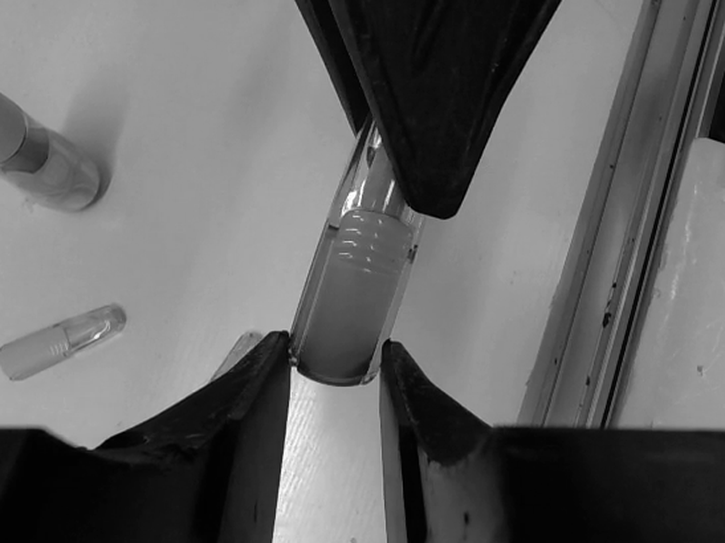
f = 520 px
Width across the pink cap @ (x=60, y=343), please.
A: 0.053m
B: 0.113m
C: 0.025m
C
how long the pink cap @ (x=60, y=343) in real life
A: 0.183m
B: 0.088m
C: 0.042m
B
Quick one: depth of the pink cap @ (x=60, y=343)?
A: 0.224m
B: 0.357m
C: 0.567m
B
